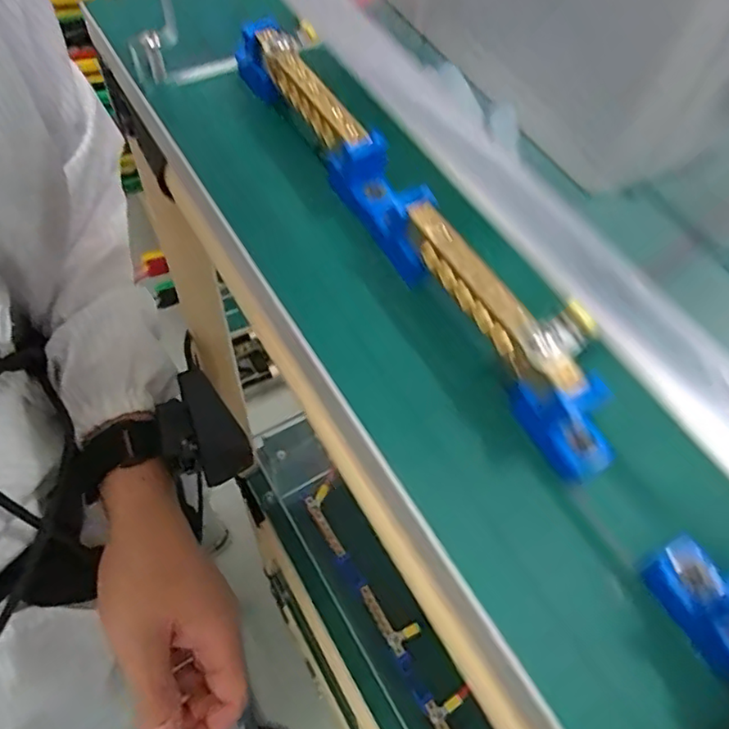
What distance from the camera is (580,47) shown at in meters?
0.28

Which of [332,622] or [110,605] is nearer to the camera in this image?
[110,605]

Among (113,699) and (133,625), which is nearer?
(133,625)

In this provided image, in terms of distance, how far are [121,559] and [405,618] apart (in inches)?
11.87

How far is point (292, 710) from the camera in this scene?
47.63 inches

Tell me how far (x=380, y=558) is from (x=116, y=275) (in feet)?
1.13

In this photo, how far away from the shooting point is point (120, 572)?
0.31m

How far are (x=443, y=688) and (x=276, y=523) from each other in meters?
0.21

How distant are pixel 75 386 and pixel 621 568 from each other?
307 millimetres

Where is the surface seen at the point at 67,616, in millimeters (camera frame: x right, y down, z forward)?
(-186, 158, 371)

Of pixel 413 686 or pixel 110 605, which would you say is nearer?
pixel 110 605

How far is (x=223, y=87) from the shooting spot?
228 mm

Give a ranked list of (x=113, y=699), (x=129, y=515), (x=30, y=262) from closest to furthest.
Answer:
(x=30, y=262), (x=129, y=515), (x=113, y=699)

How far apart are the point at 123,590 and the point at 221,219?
8.64 inches

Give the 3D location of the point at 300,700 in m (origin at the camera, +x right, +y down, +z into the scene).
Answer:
(-0.132, 0.691, 1.218)

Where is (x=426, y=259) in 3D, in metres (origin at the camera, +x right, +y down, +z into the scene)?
(0.018, -0.030, 0.168)

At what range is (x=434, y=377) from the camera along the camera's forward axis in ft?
0.53

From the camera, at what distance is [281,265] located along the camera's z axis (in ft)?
0.59

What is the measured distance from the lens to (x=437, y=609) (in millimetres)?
156

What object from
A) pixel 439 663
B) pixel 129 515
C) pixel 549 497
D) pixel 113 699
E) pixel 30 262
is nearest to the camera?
pixel 549 497

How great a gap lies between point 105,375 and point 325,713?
111.6 centimetres

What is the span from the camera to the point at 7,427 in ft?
1.01

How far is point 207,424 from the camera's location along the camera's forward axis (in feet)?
1.17
